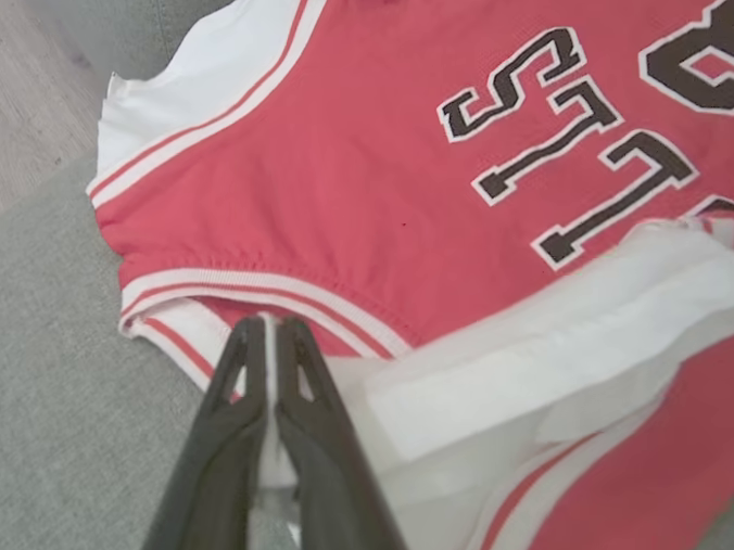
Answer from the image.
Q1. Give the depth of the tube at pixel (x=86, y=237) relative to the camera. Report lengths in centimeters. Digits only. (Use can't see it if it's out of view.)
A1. can't see it

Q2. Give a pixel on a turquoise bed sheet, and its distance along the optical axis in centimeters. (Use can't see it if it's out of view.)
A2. can't see it

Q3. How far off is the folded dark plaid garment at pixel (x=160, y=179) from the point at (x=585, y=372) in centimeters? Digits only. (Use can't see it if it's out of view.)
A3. can't see it

